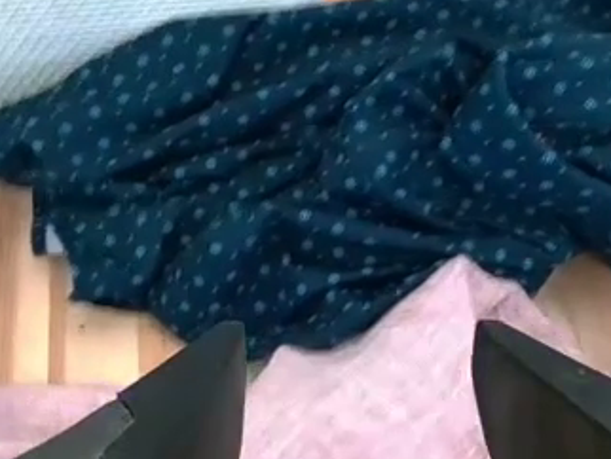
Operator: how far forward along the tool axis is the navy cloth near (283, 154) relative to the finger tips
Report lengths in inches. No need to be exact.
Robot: roughly 8in
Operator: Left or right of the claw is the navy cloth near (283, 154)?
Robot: left
